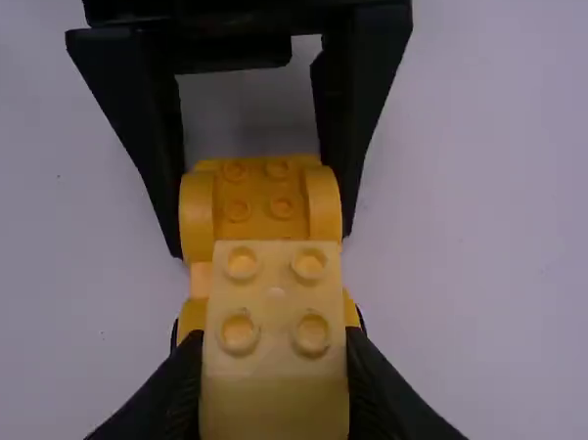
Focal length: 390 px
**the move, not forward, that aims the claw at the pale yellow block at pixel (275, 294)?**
0.1 centimetres to the left, 1.2 centimetres up

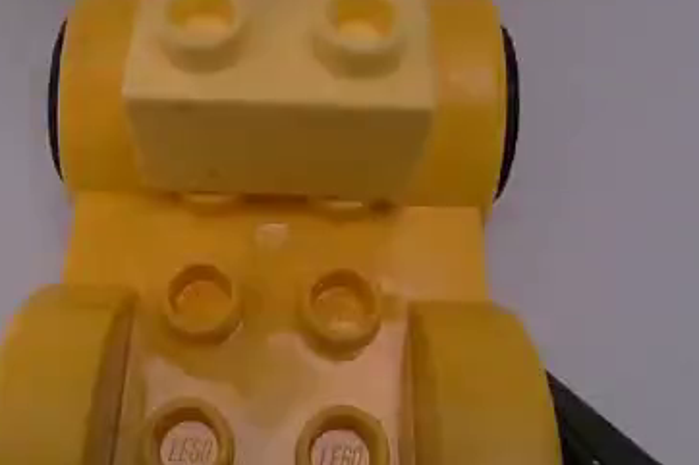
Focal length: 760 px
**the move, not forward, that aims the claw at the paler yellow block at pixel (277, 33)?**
0.1 centimetres to the right, 4.6 centimetres up

